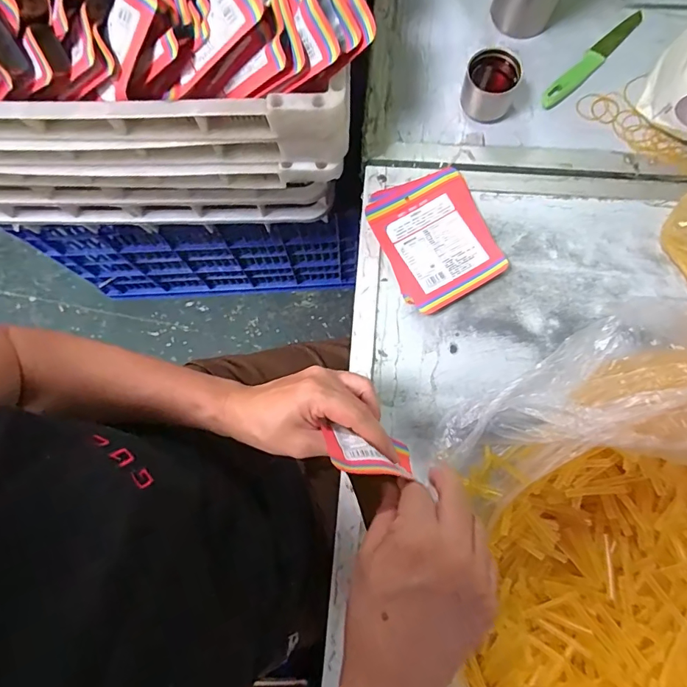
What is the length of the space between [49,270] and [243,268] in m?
0.580

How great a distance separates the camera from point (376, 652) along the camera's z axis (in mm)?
237

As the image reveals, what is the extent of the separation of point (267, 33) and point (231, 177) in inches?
6.78

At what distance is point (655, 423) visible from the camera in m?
0.386

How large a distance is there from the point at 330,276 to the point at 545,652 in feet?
2.854

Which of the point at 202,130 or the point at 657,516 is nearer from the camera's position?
the point at 657,516

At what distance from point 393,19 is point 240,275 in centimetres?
63.4

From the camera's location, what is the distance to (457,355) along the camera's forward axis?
0.496m

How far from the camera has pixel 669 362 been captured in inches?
16.05

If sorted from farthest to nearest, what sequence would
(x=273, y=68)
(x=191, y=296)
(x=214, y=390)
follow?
(x=191, y=296) > (x=273, y=68) > (x=214, y=390)

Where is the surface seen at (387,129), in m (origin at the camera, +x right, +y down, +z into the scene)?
(0.054, -0.261, 0.547)

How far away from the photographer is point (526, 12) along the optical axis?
0.539m

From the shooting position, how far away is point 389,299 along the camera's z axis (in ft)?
1.681

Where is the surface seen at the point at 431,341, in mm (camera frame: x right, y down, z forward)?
(99, -2, 501)

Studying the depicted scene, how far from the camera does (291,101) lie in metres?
0.439

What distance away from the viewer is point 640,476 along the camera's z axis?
399 mm

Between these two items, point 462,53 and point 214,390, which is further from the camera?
point 462,53

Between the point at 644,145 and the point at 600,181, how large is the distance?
0.071 metres

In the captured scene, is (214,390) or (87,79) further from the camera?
(87,79)

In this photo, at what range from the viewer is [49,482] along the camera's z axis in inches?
9.77

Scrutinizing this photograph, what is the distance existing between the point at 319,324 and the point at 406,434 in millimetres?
722

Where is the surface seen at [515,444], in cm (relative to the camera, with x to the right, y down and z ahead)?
(17.2, 10.1, 44.6)

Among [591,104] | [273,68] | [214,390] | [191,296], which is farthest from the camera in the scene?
[191,296]
